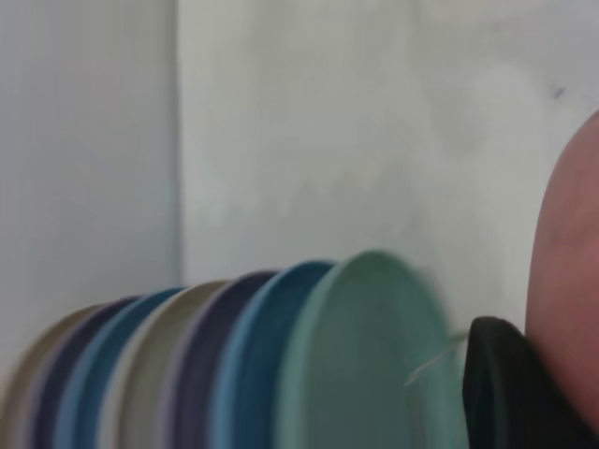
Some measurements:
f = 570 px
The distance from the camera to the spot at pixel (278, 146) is 504 mm.
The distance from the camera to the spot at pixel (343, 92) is 478 mm.
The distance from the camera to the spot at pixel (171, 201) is 521 mm.
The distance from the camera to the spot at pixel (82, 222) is 435 mm.
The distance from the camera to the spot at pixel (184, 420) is 269 mm.
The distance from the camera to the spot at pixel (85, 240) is 436 mm.
